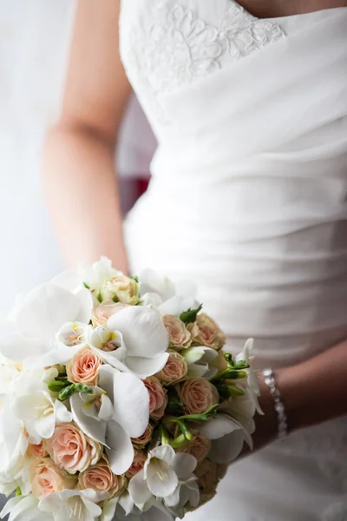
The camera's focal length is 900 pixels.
> Which is closest to the camera between the white orchid flower seen at 114,415 and the silver bracelet seen at 278,403? Tell me briefly.
The white orchid flower, I think.
> Please estimate the real-world length of the white orchid flower seen at 114,415, taking its longest visible dimension. [metres] No need to be exact. Tell me briefly.
0.08 metres.
> Before the grasp: does the peach rose seen at 73,449 fit within a 0.02 metres grip aperture? True or false?
false
> How far back from the lens is the peach rose seen at 73,449 in metres? No need to be exact. Tell me briefly.
Close to 0.65 metres.
